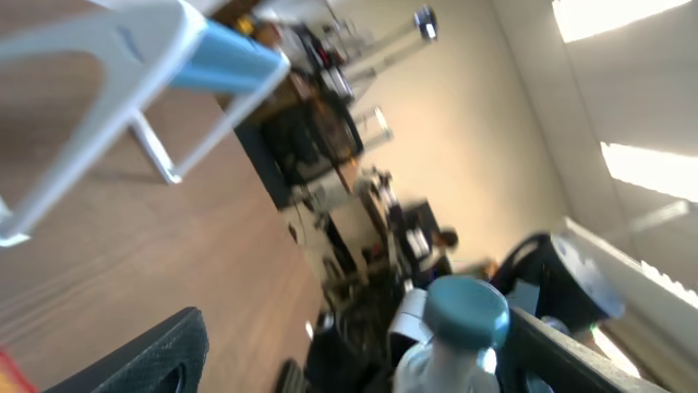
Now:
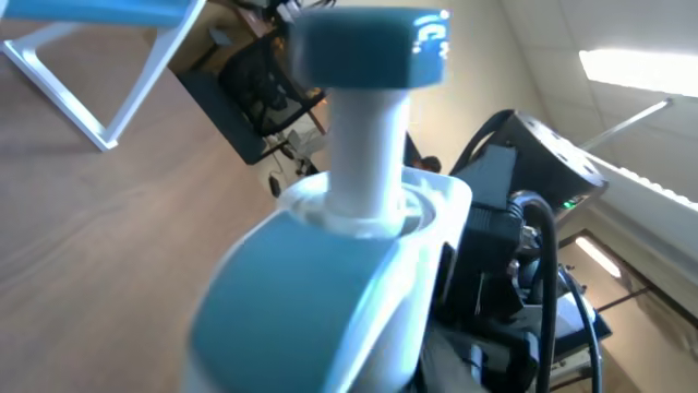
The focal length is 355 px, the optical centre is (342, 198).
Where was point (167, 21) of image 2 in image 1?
[245, 89]
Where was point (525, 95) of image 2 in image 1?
[548, 182]
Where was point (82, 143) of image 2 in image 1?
[154, 175]
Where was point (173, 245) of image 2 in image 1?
[209, 275]
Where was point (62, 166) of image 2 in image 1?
[137, 192]
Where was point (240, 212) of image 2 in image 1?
[267, 255]
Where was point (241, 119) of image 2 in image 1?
[273, 168]
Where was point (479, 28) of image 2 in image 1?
[506, 115]
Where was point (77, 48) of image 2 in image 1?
[163, 97]
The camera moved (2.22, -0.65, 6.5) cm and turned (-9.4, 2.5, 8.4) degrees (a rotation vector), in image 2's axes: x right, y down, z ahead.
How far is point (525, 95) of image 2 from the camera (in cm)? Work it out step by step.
In image 1: (548, 182)
Lens distortion: small
Corrected for the turn = (548, 182) rotated by (9.4, -2.5, -8.4) degrees = (524, 95)
Parallax in x = 524 - 525 = -1 px, too small to triangulate
Depth ≈ 411.0 cm
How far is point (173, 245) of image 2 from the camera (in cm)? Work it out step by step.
In image 1: (209, 275)
Lens distortion: small
Corrected for the turn = (209, 275) rotated by (9.4, -2.5, -8.4) degrees = (203, 236)
Parallax in x = 203 - 173 = 30 px
Pixels from centre = 203 - 342 = -139 px
Depth = (focal length × move right - pixels from centre × move ahead) / parallax = (355 × 2.22 - (-139) × 6.5) / 30 = (788.1 - (-903.5)) / 30 = 1691.6 / 30 = 56.4 cm
